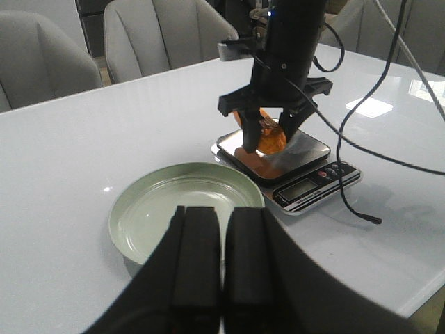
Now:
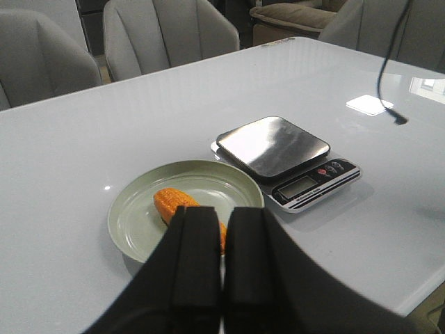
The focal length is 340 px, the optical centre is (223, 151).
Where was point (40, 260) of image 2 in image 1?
[40, 262]
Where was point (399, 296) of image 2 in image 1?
[399, 299]
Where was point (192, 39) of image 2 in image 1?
[193, 41]
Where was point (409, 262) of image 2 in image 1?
[410, 265]
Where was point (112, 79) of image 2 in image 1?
[112, 81]
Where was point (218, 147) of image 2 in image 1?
[219, 149]
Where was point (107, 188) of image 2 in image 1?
[107, 189]
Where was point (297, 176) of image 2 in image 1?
[298, 178]
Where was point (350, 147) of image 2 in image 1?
[350, 149]
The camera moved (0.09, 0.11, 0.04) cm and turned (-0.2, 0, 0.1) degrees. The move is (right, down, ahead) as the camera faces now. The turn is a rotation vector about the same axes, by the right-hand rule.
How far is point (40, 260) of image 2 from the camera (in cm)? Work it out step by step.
Same point in image 1: (40, 262)
Lens distortion: small
With the camera's turn undone = (40, 262) rotated by (0.2, 0, -0.1) degrees = (40, 261)
Disparity in y = 261 - 260 = 1 px, too small to triangulate
Depth ≈ 41.3 cm
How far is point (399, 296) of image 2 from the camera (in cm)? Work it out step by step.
Same point in image 1: (399, 299)
Lens distortion: small
With the camera's turn undone = (399, 299) rotated by (0.2, 0, -0.1) degrees = (399, 297)
Disparity in y = 297 - 296 = 1 px, too small to triangulate
Depth ≈ 35.1 cm
